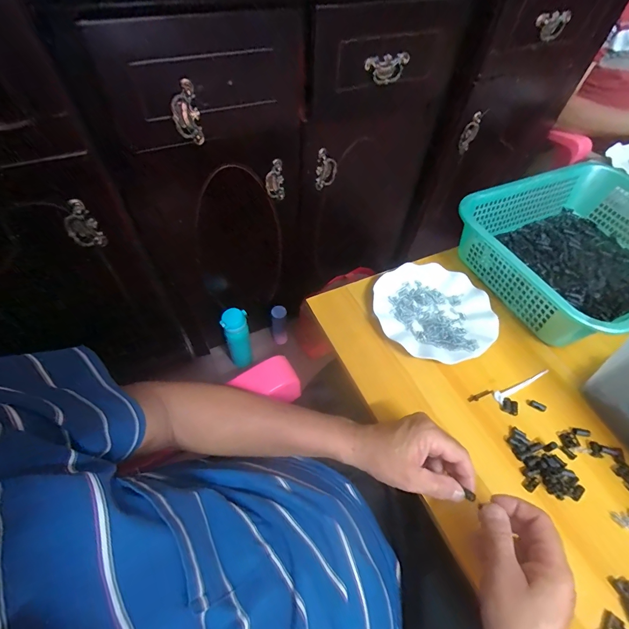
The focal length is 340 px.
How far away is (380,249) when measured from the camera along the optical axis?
1.034m

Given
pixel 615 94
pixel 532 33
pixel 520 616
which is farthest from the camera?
pixel 615 94

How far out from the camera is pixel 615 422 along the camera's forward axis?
439mm

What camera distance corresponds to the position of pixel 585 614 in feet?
1.121

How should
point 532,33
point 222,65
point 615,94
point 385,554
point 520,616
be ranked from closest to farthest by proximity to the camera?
point 520,616, point 385,554, point 222,65, point 532,33, point 615,94

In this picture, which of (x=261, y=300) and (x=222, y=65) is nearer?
(x=222, y=65)

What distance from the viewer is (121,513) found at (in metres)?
0.204

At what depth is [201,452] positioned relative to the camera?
1.217 ft

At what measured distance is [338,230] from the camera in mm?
964

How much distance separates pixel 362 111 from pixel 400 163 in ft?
0.646

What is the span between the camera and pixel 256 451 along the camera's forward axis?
1.256 ft

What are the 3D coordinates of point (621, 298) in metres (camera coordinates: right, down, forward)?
(0.498, -0.026, 0.555)

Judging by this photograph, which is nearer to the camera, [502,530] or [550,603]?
[550,603]

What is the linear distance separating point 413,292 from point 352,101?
1.329ft

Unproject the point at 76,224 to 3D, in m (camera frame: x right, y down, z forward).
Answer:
(-0.349, -0.132, 0.501)

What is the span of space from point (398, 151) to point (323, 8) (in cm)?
37.3

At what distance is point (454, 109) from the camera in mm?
748

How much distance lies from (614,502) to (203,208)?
764 millimetres

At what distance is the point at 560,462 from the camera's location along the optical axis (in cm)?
41.4

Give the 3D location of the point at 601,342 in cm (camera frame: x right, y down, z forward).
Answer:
(45.0, 4.4, 53.5)

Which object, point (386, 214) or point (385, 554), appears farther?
point (386, 214)

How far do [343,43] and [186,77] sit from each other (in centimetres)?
27.4

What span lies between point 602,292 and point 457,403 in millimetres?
319
